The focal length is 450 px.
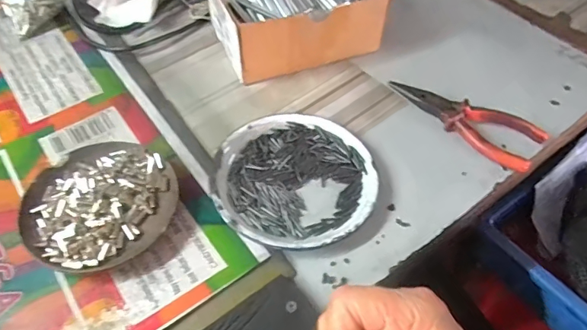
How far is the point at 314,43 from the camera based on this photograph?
1.454 feet

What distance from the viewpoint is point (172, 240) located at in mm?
346

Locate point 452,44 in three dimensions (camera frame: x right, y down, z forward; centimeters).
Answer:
(19.0, -14.4, 54.1)

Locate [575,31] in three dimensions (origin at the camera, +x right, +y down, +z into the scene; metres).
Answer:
(0.333, -0.158, 0.536)

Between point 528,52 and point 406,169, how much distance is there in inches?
8.90

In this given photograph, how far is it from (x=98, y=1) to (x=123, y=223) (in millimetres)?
309

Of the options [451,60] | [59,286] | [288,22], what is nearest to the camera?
[59,286]

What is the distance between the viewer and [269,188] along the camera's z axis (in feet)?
1.222

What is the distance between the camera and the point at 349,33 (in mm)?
446

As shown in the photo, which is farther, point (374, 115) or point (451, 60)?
point (451, 60)

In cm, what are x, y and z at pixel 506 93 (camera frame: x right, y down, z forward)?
(23.0, -7.7, 48.9)

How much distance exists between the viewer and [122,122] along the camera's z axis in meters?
0.421

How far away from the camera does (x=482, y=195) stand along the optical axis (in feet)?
1.273

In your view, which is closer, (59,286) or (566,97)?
(59,286)

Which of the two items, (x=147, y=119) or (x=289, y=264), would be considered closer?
(x=289, y=264)

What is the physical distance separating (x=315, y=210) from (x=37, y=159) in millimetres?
244

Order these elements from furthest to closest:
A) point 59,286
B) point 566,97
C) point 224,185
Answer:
point 566,97 > point 224,185 > point 59,286

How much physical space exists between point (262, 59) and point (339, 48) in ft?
0.266

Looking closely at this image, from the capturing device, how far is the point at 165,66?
473 millimetres

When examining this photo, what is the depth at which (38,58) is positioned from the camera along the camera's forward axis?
0.474m

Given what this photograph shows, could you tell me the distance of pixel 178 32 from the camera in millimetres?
506

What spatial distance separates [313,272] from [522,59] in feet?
1.131

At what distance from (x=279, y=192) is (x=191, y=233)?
0.250 ft
